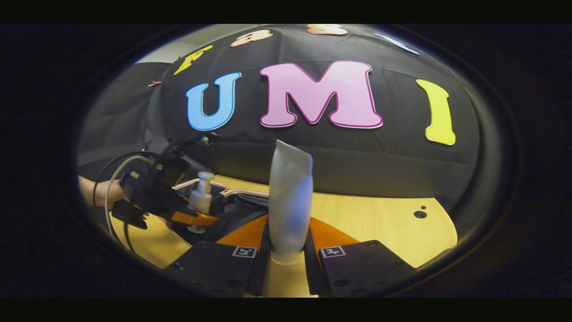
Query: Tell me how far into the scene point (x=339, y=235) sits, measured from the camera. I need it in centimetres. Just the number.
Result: 9
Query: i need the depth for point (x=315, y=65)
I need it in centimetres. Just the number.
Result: 34
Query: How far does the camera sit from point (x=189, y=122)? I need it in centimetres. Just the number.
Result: 55
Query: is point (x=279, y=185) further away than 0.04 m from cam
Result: Yes.
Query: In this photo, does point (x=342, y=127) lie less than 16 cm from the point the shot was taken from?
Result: No.
